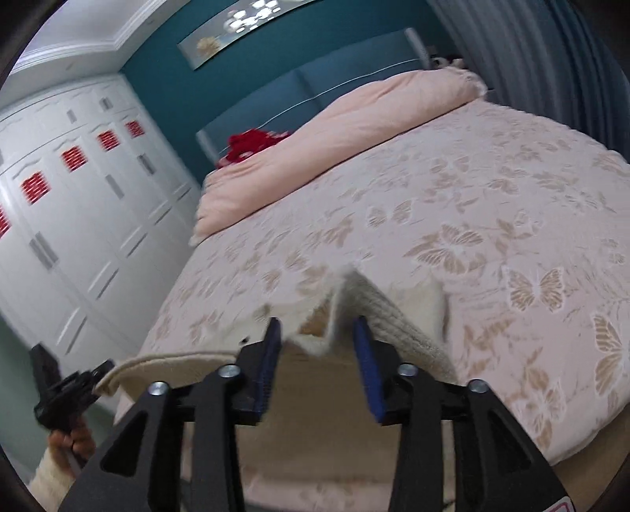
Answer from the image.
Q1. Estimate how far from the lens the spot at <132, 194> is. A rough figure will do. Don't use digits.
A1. One hundred forty-one centimetres.

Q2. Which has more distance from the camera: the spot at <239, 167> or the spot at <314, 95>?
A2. The spot at <314, 95>.

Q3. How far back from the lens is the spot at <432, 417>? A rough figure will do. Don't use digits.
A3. Five centimetres.

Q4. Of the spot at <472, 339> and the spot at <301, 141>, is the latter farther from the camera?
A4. Yes.

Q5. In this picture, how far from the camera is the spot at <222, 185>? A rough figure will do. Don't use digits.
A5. One hundred nineteen centimetres.

